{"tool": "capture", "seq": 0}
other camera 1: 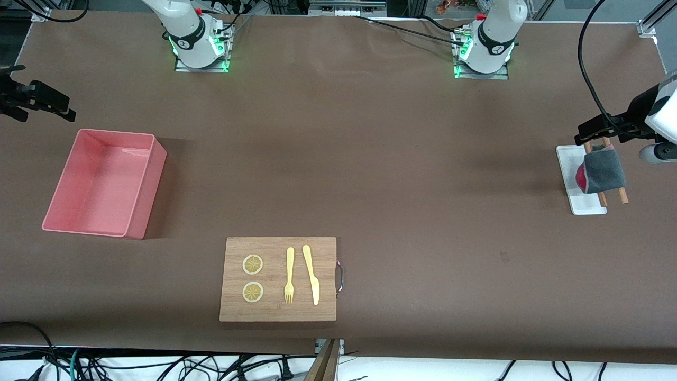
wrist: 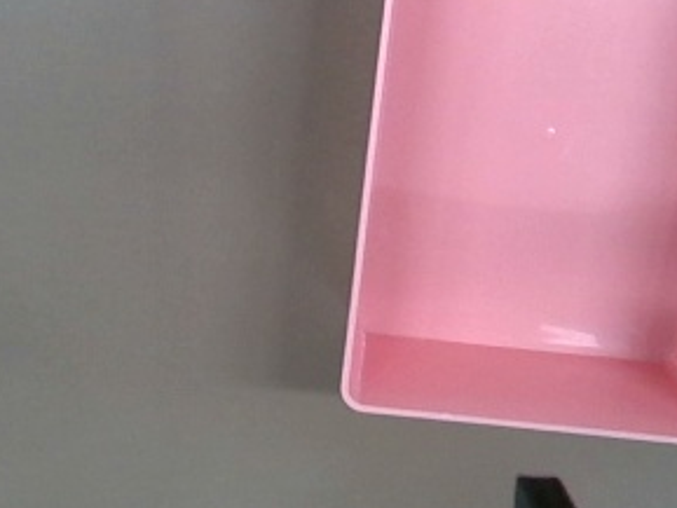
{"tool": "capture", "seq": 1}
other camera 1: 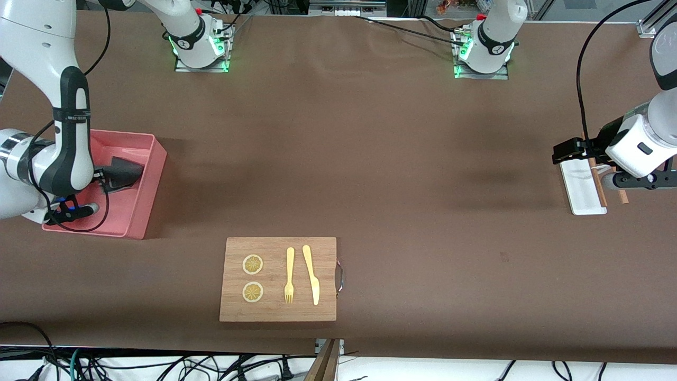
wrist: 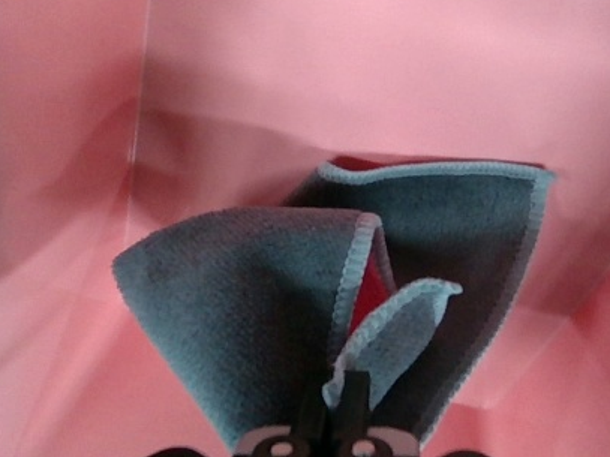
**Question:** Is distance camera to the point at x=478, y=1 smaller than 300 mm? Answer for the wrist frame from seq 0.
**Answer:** Nope.

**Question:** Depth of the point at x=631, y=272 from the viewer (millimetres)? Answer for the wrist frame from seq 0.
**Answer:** Judging by eye, the point at x=631, y=272 is 622 mm from the camera.

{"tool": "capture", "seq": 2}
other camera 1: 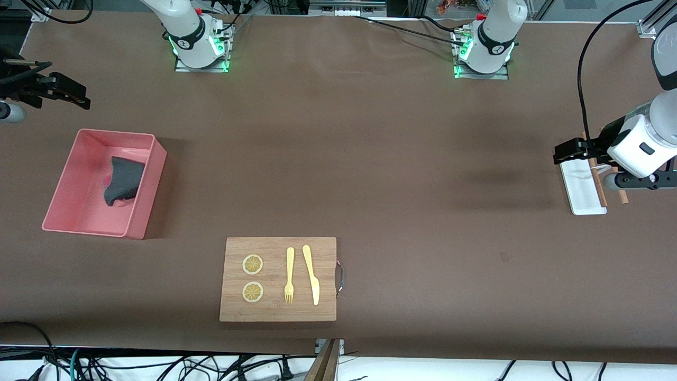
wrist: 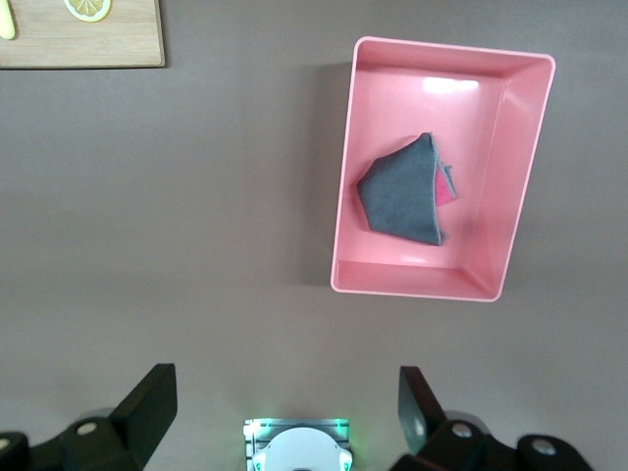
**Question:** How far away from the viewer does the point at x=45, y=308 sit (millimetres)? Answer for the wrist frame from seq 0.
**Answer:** The distance from the camera to the point at x=45, y=308 comes out to 630 mm.

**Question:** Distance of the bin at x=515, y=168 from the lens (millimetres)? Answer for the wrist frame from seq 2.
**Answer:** The bin at x=515, y=168 appears at a camera distance of 508 mm.

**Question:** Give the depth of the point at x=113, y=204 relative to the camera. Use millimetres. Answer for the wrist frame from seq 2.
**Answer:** The range from the camera to the point at x=113, y=204 is 586 mm.

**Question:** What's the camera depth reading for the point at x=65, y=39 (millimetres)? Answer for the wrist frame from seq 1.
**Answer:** The depth of the point at x=65, y=39 is 173 mm.

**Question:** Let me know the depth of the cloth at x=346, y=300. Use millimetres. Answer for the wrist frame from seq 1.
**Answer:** The range from the camera to the cloth at x=346, y=300 is 167 mm.

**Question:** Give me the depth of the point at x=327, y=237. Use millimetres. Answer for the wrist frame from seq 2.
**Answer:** The z-distance from the camera to the point at x=327, y=237 is 608 mm.

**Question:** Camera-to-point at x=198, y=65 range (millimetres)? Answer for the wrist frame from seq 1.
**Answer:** Along the camera's viewing axis, the point at x=198, y=65 is 225 mm out.

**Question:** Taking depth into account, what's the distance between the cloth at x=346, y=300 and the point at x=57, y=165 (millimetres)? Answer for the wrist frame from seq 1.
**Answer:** The actual distance between the cloth at x=346, y=300 and the point at x=57, y=165 is close to 107 mm.

